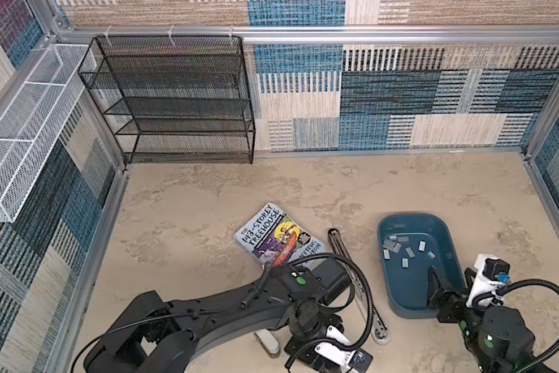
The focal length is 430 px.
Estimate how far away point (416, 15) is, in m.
0.961
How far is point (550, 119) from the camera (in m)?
1.169
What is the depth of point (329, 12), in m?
0.950
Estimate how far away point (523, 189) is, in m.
1.147
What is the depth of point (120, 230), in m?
1.092
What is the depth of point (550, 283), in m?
0.644
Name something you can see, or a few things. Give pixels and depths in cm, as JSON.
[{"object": "teal plastic tray", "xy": [412, 244], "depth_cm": 102.9}, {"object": "staple strips in tray", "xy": [393, 245], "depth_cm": 102.8}, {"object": "black wire mesh shelf", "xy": [165, 95], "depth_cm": 112.3}]
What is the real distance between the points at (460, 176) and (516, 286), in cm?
56.4
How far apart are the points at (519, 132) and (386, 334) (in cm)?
72.8
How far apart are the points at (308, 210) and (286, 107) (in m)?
0.284
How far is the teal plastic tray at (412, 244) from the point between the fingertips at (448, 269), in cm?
20.8
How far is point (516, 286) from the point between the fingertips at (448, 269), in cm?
16.2
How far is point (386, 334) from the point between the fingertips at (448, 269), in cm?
19.2
